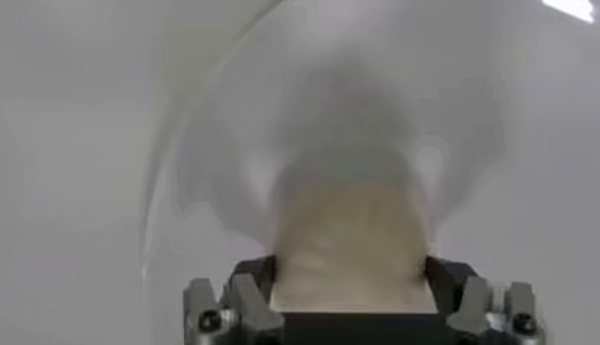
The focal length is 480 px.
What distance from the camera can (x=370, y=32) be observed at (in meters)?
0.237

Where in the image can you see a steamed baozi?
(350, 242)

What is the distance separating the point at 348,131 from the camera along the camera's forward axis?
0.801 feet

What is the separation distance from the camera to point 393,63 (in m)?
0.242

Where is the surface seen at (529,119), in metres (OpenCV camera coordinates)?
(0.124, -0.029, 0.248)

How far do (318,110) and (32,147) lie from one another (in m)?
0.145

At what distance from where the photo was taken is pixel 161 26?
0.245 metres

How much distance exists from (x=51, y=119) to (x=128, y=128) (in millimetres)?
38

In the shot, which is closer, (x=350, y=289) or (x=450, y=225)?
(x=350, y=289)

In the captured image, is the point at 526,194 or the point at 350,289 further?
the point at 526,194

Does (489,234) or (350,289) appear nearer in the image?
(350,289)

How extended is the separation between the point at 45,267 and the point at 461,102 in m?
0.229

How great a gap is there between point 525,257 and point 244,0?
20.3 cm

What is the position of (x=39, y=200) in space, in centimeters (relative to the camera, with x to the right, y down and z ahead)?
(-13.0, 1.4, 24.6)

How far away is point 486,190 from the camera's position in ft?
0.818

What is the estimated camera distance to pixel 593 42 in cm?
24.3

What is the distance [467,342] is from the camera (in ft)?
0.479

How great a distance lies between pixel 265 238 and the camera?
0.802 ft
